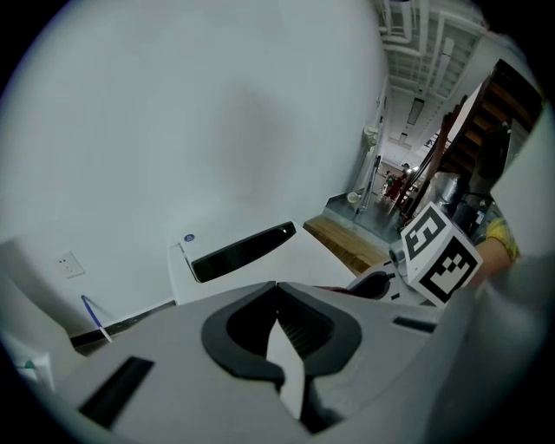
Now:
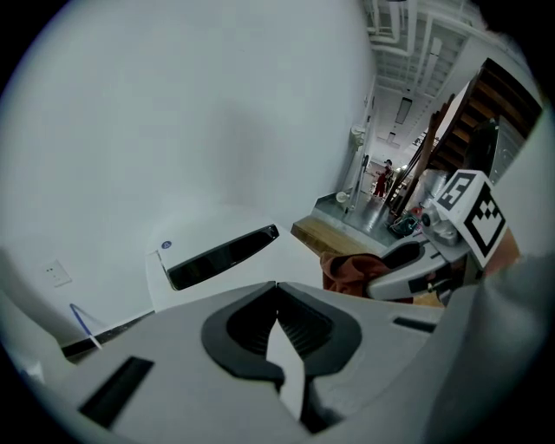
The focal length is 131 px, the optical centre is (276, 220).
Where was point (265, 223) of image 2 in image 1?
[283, 220]
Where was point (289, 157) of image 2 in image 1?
[303, 156]
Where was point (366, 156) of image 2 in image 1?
[378, 157]
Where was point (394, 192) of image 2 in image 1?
[404, 194]
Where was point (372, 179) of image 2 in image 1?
[383, 180]
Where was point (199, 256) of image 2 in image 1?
[222, 249]
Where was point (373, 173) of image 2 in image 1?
[383, 174]
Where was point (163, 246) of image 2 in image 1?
[186, 239]
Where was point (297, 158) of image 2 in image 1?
[311, 157]
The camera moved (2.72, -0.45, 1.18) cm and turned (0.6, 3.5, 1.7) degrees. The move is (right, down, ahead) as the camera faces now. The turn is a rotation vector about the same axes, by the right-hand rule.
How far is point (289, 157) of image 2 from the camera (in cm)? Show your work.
Match in image 1: (303, 156)
Lens distortion: small
Corrected for the turn = (303, 156) rotated by (-0.6, -3.5, -1.7) degrees = (293, 158)
Parallax in x = 293 - 289 = 4 px, too small to triangulate
Depth by eye ≈ 62.2 cm
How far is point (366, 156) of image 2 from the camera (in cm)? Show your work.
Match in image 1: (378, 157)
Lens distortion: too large to triangulate
Depth by eye ≈ 118.8 cm
